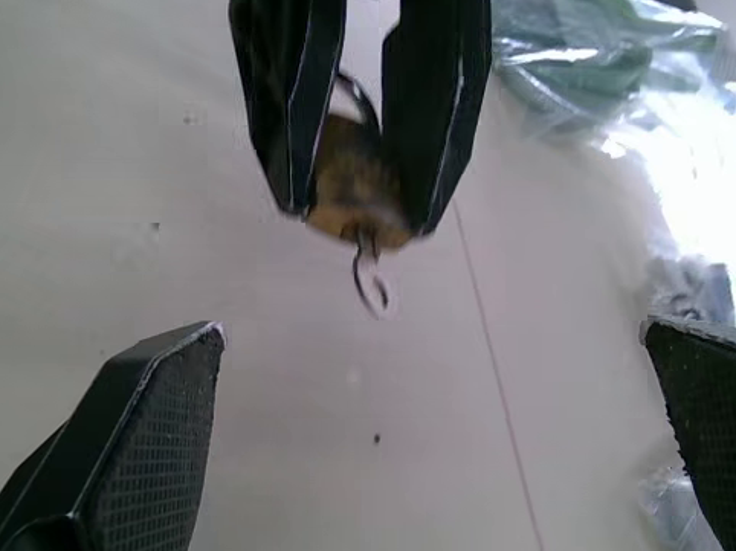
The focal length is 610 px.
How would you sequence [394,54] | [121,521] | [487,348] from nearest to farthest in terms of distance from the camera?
[121,521], [394,54], [487,348]

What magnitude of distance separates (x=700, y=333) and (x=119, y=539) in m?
0.080

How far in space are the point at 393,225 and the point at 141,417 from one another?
0.199 ft

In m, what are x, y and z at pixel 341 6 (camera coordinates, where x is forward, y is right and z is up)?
(0.102, -0.005, 0.045)

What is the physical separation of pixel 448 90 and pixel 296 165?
0.111 feet

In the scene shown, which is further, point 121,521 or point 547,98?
point 547,98

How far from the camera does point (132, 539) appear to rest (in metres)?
0.062

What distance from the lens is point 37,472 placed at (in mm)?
58

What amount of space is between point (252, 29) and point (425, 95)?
35 mm

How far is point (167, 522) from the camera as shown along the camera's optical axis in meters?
0.071

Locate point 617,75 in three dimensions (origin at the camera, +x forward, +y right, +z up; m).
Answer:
(0.514, 0.208, 0.167)

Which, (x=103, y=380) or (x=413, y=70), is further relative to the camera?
(x=413, y=70)

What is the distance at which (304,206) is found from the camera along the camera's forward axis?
0.105 meters

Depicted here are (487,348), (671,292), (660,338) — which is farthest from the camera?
(671,292)

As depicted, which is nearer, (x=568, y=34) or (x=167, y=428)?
(x=167, y=428)

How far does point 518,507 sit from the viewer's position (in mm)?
280

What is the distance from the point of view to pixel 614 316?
442mm

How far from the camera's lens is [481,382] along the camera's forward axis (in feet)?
0.995

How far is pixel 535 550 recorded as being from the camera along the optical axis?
0.274m

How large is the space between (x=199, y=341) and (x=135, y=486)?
0.098 ft

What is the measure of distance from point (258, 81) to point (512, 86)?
414 mm

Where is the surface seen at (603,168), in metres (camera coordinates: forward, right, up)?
(0.534, 0.205, 0.093)

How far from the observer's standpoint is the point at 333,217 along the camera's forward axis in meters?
0.108
